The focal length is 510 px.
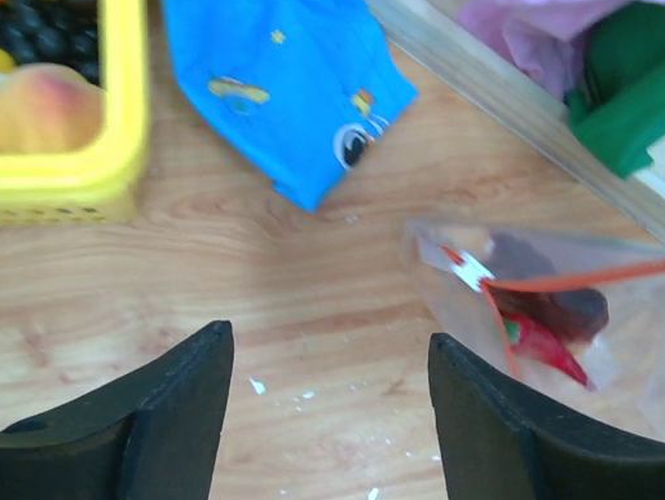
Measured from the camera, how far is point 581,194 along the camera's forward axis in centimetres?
49.4

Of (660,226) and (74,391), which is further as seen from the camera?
(660,226)

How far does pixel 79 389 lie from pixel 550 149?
0.455 meters

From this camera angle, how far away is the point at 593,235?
493 mm

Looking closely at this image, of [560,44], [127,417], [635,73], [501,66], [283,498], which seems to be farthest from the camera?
[560,44]

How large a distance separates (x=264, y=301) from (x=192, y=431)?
30.5 cm

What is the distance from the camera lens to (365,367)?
42.4 cm

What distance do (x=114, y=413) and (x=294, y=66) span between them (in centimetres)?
39.2

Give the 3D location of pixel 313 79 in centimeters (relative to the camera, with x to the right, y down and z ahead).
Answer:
(-1.6, -14.1, 42.7)

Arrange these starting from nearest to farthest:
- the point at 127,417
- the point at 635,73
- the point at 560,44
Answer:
the point at 127,417, the point at 635,73, the point at 560,44

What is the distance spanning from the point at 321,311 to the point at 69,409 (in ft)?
1.121

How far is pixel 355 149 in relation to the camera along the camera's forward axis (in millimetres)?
420

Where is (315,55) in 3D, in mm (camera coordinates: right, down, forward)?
(-15, -163, 431)

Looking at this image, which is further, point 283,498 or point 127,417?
point 283,498

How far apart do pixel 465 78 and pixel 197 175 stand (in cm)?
24.9

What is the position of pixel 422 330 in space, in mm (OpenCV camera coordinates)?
(78, 71, 439)

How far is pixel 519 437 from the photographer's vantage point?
0.076 m

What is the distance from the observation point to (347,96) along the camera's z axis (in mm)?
435

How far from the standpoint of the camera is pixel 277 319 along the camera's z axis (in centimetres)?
41.3

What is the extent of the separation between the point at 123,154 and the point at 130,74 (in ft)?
0.092

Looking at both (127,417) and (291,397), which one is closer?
(127,417)

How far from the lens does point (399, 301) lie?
1.438ft

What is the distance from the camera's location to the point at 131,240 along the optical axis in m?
0.395
